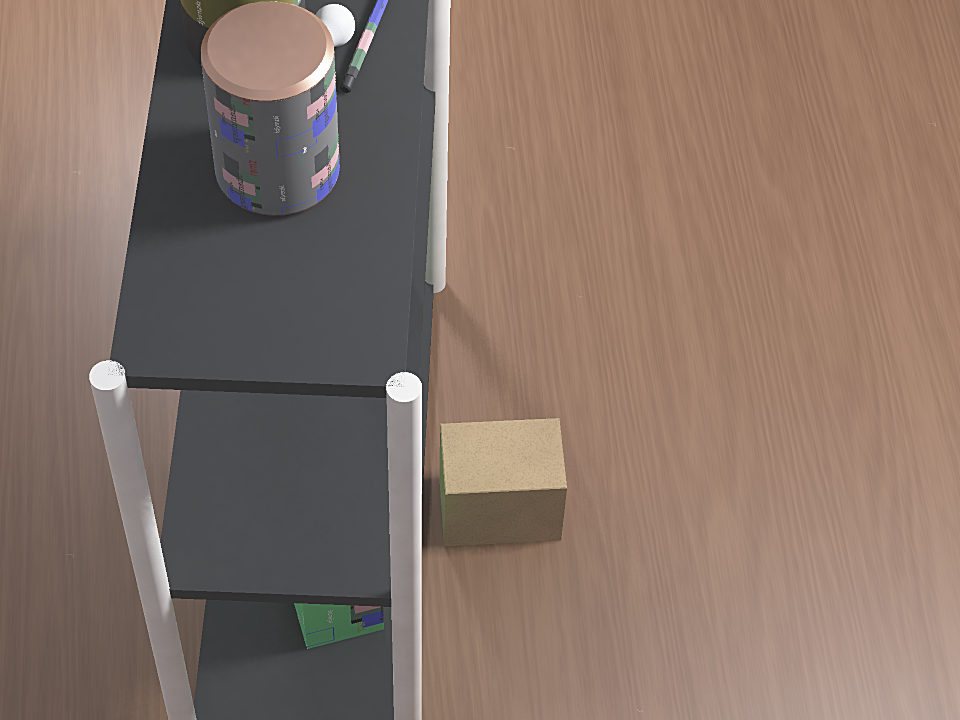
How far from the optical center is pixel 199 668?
64.63 inches

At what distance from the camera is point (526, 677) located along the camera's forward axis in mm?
1657

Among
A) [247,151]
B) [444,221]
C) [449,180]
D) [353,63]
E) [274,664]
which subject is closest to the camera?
[247,151]

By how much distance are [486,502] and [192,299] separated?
502 mm

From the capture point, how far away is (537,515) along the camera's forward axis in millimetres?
1689

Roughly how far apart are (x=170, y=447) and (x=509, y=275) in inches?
13.24

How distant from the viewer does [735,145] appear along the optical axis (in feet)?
6.443

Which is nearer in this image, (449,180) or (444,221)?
(444,221)

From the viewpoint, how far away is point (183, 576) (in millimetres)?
1401

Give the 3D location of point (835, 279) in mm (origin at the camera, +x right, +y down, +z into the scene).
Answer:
(314, -71, 1880)

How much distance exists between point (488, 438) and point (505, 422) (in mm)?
20

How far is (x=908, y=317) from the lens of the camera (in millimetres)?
1859

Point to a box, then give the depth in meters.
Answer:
(502, 482), 1.657 meters

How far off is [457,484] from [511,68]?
516 millimetres

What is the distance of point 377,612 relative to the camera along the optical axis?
163.7 centimetres

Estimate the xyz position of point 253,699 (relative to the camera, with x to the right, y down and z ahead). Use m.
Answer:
(-0.173, 0.260, 1.628)

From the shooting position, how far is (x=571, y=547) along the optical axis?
1.723 metres
